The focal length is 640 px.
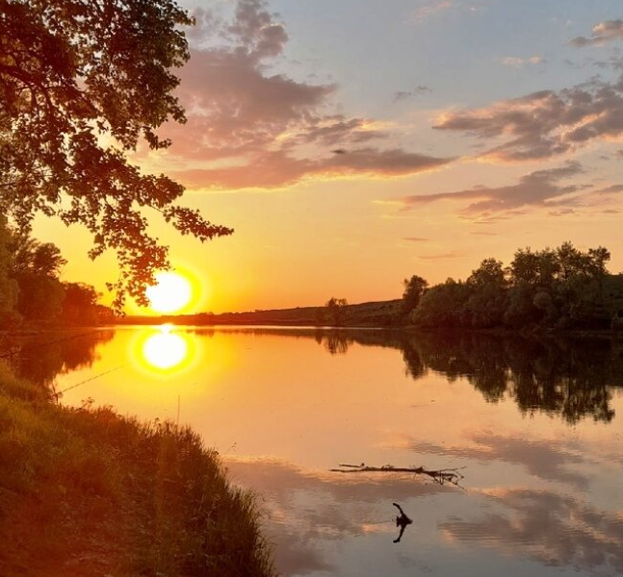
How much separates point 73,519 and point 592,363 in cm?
6544

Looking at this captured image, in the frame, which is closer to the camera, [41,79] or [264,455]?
[41,79]

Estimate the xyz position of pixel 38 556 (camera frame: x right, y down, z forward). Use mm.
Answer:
(-4100, 4018, 9859)

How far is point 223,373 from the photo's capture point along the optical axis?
5981 centimetres

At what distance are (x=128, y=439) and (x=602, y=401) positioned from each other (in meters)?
32.6

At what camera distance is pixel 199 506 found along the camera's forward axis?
15351 mm

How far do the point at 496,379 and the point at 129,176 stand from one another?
4637 centimetres

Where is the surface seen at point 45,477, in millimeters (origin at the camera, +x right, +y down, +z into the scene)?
(-5225, 3717, 12872)

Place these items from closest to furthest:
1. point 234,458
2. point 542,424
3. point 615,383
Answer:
point 234,458, point 542,424, point 615,383

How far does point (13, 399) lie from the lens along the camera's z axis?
21683 mm

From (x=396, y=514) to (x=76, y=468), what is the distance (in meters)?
9.61

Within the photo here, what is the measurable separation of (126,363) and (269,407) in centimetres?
3442

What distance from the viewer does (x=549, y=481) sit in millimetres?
23104

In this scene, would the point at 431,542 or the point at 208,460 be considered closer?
the point at 431,542

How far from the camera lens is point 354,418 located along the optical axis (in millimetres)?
35617

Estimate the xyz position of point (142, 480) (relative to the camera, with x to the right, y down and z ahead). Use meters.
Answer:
(-4.34, 4.92, 16.75)

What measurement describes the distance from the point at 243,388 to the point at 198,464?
2928cm

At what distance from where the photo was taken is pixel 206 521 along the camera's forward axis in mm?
14236

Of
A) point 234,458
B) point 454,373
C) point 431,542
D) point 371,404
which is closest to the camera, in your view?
point 431,542

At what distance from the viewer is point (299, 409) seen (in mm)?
38469

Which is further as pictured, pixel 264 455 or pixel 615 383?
pixel 615 383

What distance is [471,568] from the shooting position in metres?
15.3

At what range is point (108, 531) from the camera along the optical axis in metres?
11.9
